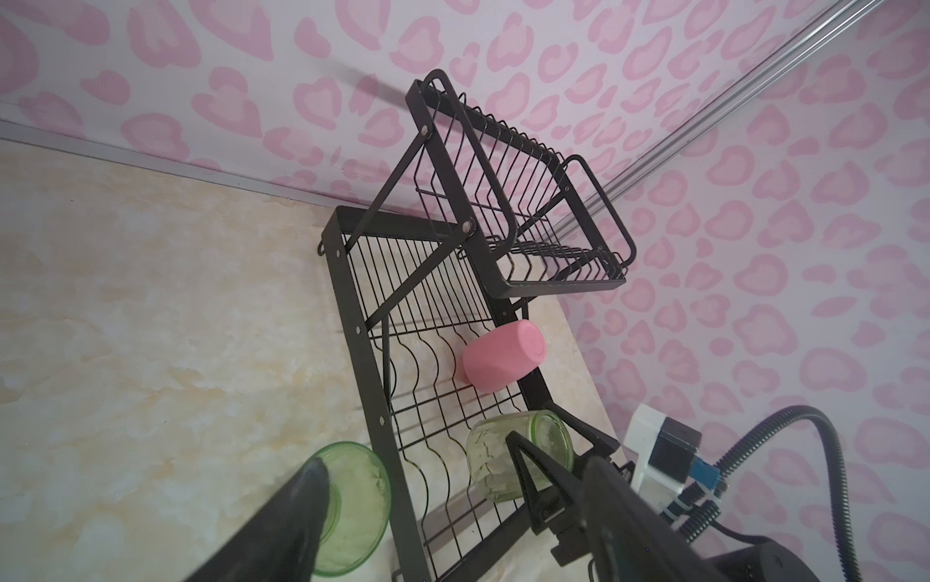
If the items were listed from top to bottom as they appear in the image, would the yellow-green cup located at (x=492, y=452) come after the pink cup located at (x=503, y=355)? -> yes
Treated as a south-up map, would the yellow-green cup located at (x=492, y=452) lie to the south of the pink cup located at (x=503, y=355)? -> no
